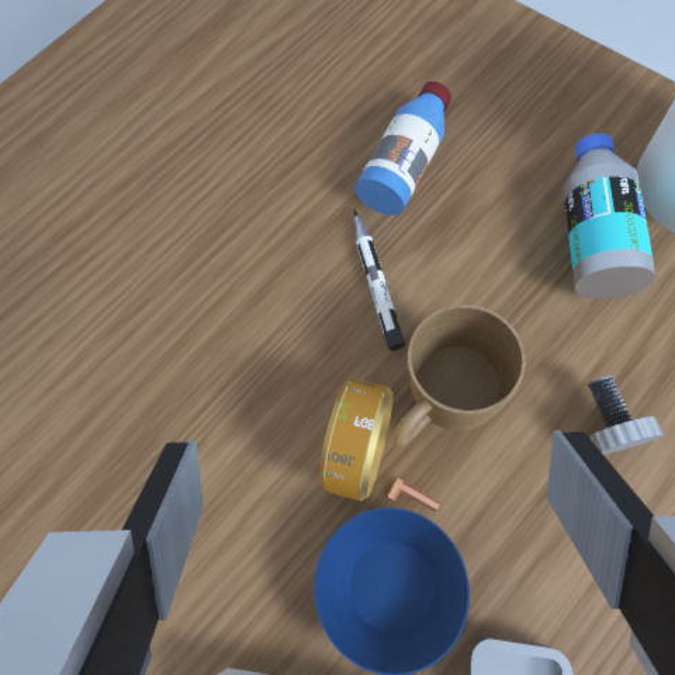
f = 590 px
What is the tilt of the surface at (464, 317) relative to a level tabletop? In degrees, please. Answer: 88°
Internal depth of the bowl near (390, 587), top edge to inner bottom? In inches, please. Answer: 1.4 inches
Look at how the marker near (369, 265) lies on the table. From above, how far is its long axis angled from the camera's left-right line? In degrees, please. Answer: 76°
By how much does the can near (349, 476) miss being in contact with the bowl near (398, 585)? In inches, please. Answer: 0.3 inches
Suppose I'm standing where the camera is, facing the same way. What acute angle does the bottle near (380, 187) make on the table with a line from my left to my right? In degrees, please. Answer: 63°
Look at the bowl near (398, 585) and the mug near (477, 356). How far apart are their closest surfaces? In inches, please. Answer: 1.7 inches
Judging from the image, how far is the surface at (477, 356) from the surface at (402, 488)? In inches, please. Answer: 4.9 inches
